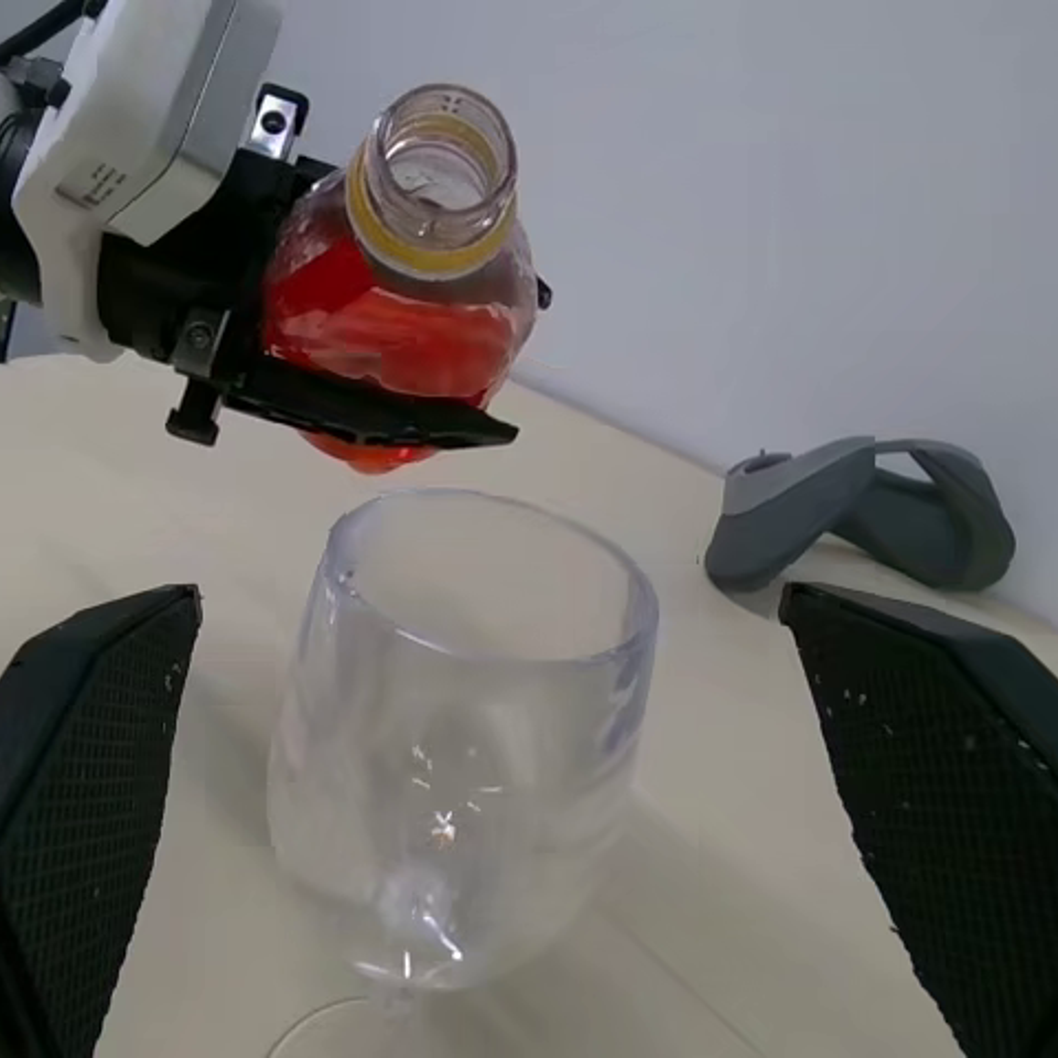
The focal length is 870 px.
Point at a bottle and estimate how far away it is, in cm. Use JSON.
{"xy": [400, 281], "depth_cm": 17.8}
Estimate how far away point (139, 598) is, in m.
0.092
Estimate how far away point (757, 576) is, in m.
0.505
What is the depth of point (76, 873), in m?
0.069
